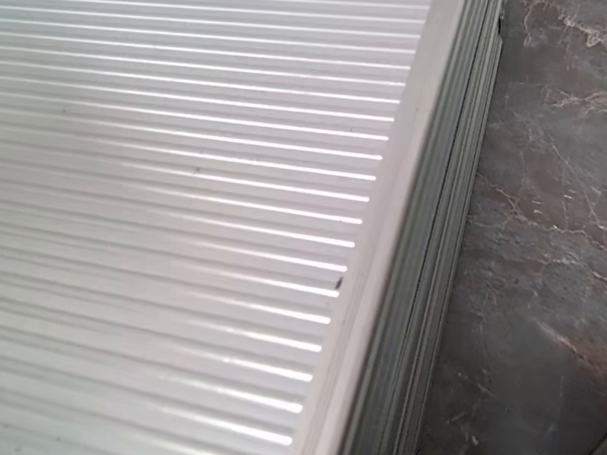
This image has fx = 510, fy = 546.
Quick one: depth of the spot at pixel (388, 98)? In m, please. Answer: 0.122m.
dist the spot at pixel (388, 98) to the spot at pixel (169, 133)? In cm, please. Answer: 5.4cm.
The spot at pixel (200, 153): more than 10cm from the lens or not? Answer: Yep.
